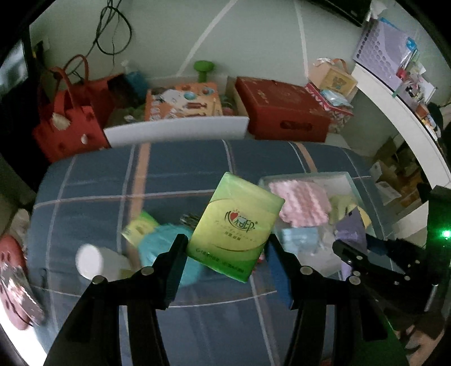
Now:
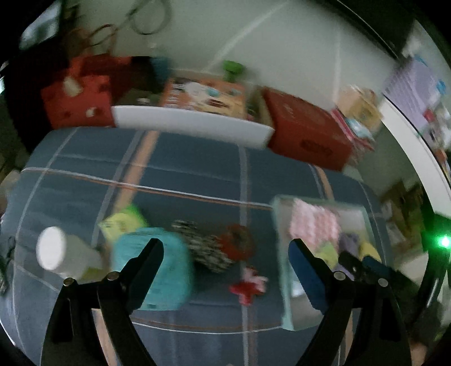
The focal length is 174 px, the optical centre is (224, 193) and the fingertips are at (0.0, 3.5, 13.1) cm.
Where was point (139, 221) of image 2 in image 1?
[152, 223]
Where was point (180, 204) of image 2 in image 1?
[183, 201]
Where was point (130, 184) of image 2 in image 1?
[138, 194]
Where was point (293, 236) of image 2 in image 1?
[280, 212]
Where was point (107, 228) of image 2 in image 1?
[127, 235]
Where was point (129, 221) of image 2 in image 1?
[144, 225]
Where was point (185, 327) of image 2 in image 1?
[206, 301]
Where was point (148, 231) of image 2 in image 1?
[162, 229]
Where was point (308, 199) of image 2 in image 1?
[292, 176]
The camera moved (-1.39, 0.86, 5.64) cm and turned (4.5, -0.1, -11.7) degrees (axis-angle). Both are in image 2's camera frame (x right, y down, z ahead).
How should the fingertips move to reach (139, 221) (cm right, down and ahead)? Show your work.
Same point in image 1: (152, 223)
Lens distortion: small
With the camera's turn undone = (152, 223) rotated by (-4.5, 0.1, 11.7) degrees = (145, 222)
Parallax in x = 145 - 139 = 6 px, too small to triangulate
Depth by eye ≈ 22.3 cm
Right of the camera ≈ -12.1 cm
Down from the camera ≈ 3.9 cm
From the fingertips = (right, down, depth) - fingertips = (-12.1, 3.9, 22.3) - (0.0, 3.5, 13.1) = (-12.1, 0.4, 9.2) cm
Would closing now pinch that exact spot? no
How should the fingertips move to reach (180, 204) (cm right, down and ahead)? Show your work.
Same point in image 1: (183, 201)
Lens distortion: small
With the camera's turn undone = (183, 201) rotated by (-4.5, 0.1, 11.7) degrees = (181, 206)
Parallax in y = 206 - 204 = 2 px, too small to triangulate
Depth by eye ≈ 27.9 cm
Right of the camera = (x - centre x) · depth / focal length = (180 - 224) · 27.9 / 174 = -7.1 cm
Down from the camera = (y - centre y) · depth / focal length = (204 - 193) · 27.9 / 174 = 1.8 cm
From the fingertips = (right, down, depth) - fingertips = (-7.1, 1.8, 27.9) - (0.0, 3.5, 13.1) = (-7.1, -1.7, 14.8) cm
Would closing now pinch that exact spot? no
